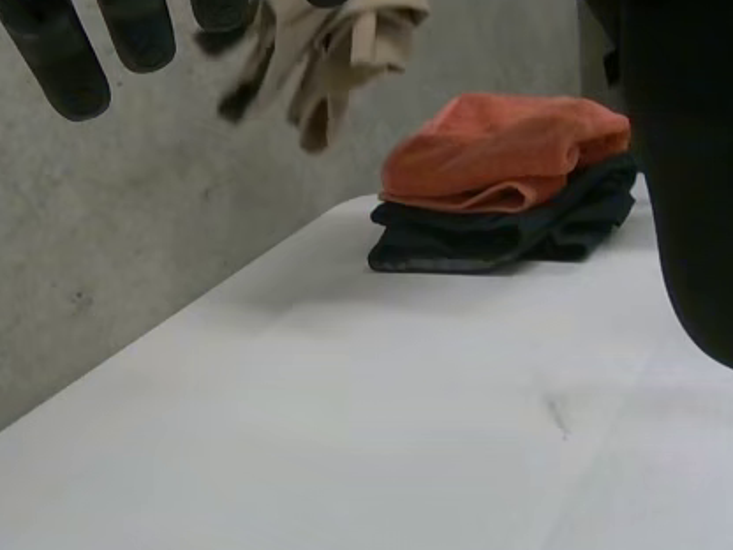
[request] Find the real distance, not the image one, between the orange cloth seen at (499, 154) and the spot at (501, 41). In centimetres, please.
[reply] 85.4 cm
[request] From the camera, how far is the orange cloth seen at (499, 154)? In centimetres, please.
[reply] 61.9 cm
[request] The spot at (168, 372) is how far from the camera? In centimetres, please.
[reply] 66.2 cm
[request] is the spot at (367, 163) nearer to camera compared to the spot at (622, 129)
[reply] No
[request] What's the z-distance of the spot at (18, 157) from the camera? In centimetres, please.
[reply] 67.0 cm
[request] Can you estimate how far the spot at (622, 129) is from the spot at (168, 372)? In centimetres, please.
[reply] 48.8 cm
